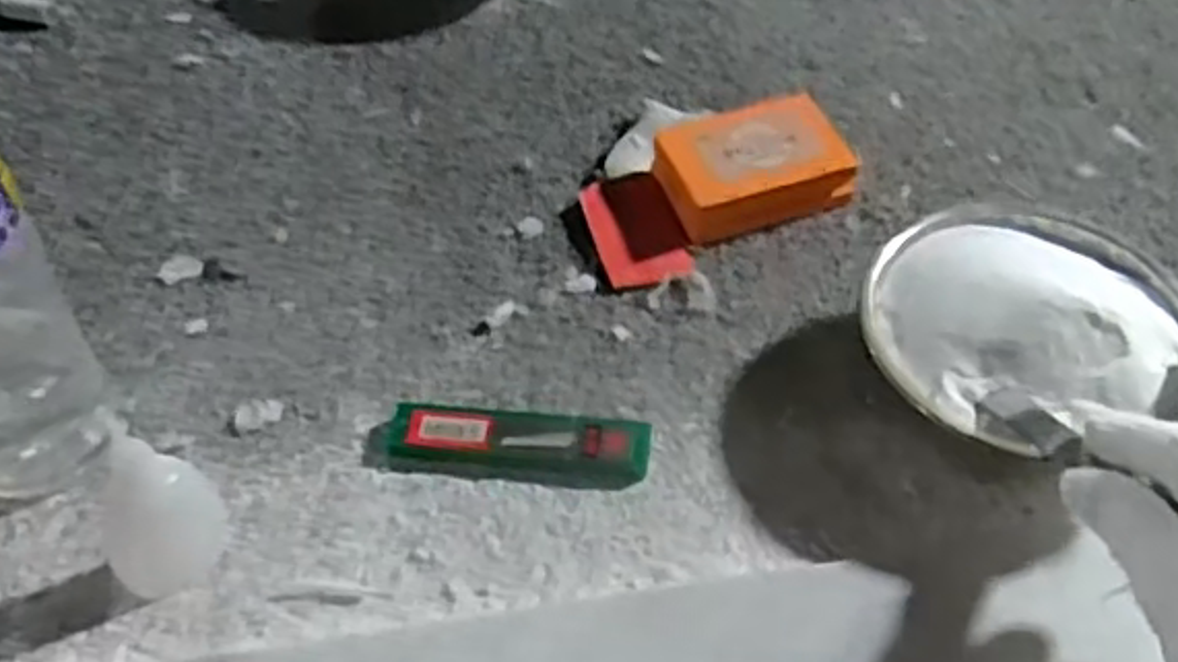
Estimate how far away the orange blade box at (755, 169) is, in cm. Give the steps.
Opposite edges: (664, 193), (845, 139)
Actual size ≈ 10.0 cm
Size in the image = sqrt((845 - 664)^2 + (193 - 139)^2) = 189 px
Focal length ≈ 1160 px
Depth = focal length * actual size / size in the image = 1160 * 10.0 / 189 = 61.4 cm
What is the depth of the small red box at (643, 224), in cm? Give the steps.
Opposite edges: (618, 178), (655, 286)
Actual size ≈ 5.9 cm
Size in the image = sqrt((655 - 618)^2 + (286 - 178)^2) = 114 px
Depth = focal length * actual size / size in the image = 1160 * 5.9 / 114 = 60.0 cm
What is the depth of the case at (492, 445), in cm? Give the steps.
Opposite edges: (370, 435), (650, 457)
Actual size ≈ 12.3 cm
Size in the image = sqrt((650 - 370)^2 + (457 - 435)^2) = 281 px
Depth = focal length * actual size / size in the image = 1160 * 12.3 / 281 = 50.8 cm
